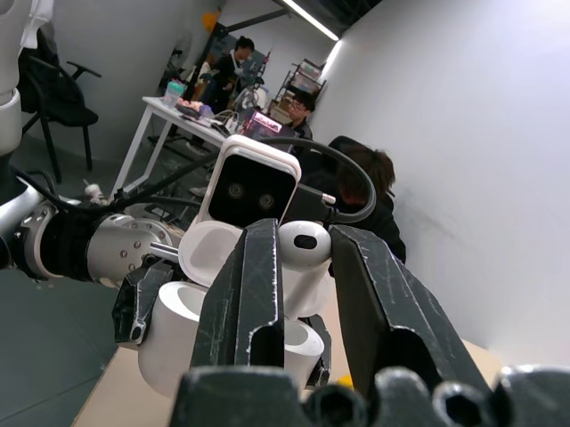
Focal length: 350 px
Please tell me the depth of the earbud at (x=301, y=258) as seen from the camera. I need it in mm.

About 101 millimeters

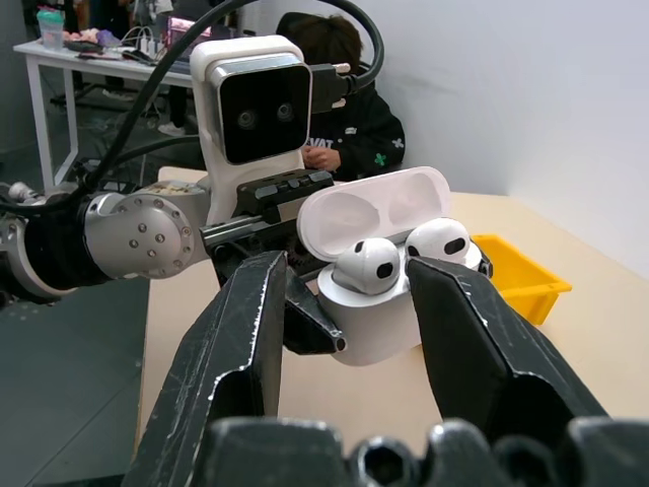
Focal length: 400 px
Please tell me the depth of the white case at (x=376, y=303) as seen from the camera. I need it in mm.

About 108 millimeters

